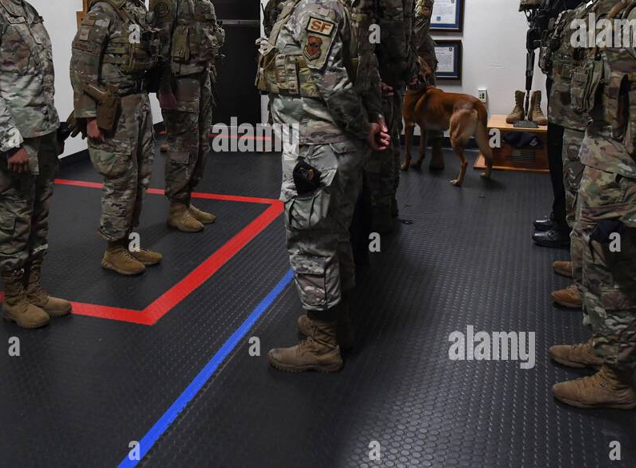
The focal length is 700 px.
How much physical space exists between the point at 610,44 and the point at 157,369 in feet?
6.80

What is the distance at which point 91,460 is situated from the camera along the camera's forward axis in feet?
7.61

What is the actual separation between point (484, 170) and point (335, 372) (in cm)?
347

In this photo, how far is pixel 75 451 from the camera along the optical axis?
2.36 m

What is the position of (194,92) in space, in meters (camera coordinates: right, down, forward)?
(-0.76, -0.87, 4.22)

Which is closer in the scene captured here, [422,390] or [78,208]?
[422,390]

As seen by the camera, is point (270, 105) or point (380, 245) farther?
point (380, 245)

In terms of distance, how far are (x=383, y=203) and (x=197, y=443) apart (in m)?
2.28

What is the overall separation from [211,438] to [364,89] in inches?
54.9

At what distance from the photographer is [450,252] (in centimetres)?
424

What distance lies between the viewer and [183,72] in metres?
4.16

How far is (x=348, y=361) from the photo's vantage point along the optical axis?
302 cm

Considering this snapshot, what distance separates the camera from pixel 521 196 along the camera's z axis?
5.34 meters

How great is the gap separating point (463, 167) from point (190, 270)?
2586 millimetres

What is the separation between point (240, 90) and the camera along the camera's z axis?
24.5 ft

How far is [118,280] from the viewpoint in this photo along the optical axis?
12.3 feet

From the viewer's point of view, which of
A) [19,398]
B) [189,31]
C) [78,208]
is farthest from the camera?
[78,208]

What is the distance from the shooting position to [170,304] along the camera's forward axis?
3468 millimetres

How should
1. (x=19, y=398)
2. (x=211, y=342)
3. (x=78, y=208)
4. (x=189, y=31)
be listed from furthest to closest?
(x=78, y=208) > (x=189, y=31) > (x=211, y=342) > (x=19, y=398)

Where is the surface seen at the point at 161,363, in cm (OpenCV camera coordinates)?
(-65, 54, 293)

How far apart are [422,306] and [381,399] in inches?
34.7

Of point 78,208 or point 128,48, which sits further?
point 78,208

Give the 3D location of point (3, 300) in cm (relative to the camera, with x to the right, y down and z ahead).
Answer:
(-150, 32, 327)
